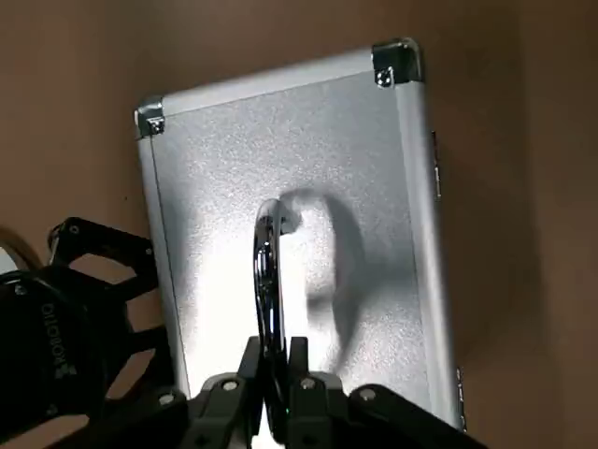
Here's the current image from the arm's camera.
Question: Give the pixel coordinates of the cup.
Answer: I can't tell, because I don't see any cup.

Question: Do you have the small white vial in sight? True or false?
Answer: False.

